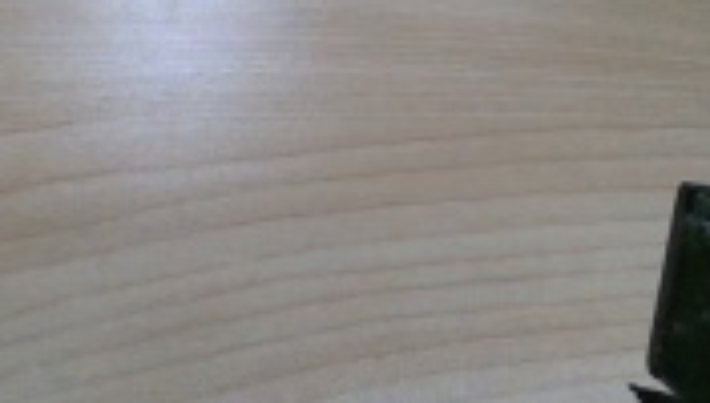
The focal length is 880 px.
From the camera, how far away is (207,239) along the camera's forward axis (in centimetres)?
15.0

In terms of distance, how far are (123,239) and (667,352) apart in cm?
8.5

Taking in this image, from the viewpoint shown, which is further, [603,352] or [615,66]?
[615,66]

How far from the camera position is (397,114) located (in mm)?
189

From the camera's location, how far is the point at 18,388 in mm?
120

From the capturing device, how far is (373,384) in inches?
5.54

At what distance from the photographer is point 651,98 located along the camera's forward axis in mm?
221

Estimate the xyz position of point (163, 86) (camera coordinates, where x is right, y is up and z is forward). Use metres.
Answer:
(-0.039, 0.023, 0.172)

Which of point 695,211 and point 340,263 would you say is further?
point 340,263

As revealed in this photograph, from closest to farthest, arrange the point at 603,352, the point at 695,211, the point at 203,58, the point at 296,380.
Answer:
the point at 695,211
the point at 296,380
the point at 603,352
the point at 203,58

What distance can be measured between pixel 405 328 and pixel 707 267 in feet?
0.21

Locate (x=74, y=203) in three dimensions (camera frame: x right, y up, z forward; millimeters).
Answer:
(-48, 0, 146)

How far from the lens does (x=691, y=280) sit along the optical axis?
97mm

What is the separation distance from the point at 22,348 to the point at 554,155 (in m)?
0.12

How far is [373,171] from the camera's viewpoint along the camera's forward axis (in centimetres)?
17.5

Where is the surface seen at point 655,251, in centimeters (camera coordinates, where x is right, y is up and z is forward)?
(5.8, -1.0, 18.3)

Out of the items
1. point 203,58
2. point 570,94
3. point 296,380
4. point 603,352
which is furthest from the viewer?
point 570,94

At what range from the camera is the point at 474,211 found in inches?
6.90

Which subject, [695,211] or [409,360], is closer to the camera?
[695,211]

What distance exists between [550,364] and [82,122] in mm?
94

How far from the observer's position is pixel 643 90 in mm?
223
